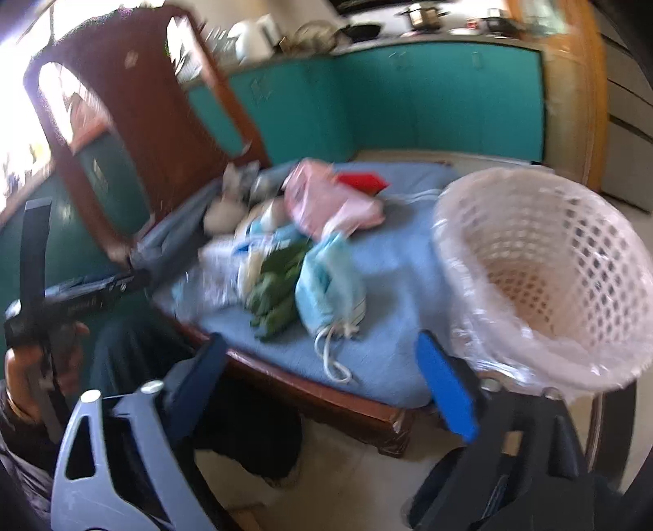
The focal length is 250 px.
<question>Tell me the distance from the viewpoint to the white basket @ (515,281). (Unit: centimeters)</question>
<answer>30.5 cm</answer>
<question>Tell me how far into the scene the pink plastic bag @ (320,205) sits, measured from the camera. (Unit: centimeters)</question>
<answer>30.2 cm</answer>
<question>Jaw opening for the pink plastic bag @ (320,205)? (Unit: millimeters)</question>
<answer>77 mm</answer>
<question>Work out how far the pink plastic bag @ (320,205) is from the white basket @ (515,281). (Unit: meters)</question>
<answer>0.317 m</answer>
